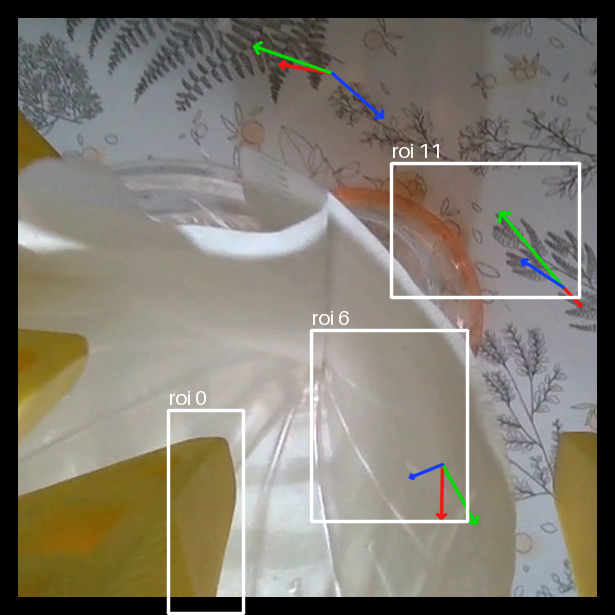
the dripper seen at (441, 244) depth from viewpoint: 9.8 inches
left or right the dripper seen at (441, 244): right
